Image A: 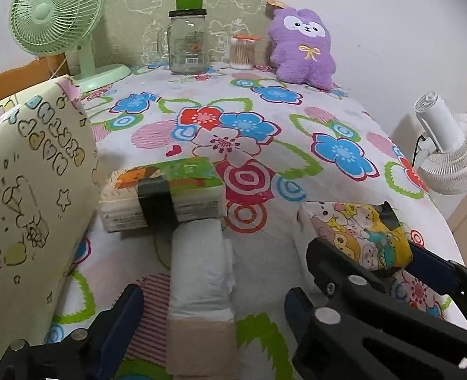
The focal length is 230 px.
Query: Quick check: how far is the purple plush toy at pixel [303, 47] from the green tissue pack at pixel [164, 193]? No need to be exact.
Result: About 436mm.
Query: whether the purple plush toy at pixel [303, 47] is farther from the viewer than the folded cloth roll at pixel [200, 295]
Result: yes
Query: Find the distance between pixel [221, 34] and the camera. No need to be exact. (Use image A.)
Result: That's 487mm.
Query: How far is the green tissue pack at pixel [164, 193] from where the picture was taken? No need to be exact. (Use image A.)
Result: Close to 121mm.
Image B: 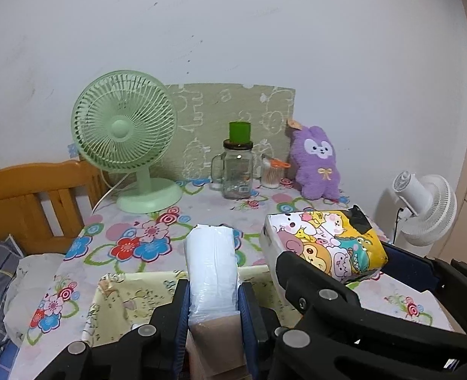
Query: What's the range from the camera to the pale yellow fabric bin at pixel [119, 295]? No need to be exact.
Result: Maybe 219mm.
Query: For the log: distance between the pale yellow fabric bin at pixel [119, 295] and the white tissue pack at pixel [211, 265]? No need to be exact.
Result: My estimate is 173mm.
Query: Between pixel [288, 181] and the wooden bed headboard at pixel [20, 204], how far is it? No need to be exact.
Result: Best guess: 951mm.
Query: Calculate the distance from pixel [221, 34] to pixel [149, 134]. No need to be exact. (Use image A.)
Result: Looks like 418mm.
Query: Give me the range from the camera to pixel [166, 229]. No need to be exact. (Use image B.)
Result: 466mm, roughly.
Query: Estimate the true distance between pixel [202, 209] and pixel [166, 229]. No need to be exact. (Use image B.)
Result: 107mm
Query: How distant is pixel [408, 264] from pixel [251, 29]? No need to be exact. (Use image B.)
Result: The distance is about 661mm.
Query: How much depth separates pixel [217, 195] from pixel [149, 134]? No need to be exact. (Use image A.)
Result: Depth difference is 109mm.
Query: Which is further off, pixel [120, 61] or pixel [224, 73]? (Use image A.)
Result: Pixel [120, 61] is the farther one.
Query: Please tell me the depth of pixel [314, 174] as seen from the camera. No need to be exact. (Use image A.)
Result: Maybe 202mm.
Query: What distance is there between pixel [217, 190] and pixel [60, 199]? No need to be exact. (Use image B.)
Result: Best guess: 528mm.
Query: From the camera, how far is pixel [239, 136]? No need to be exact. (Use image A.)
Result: Depth: 240mm.
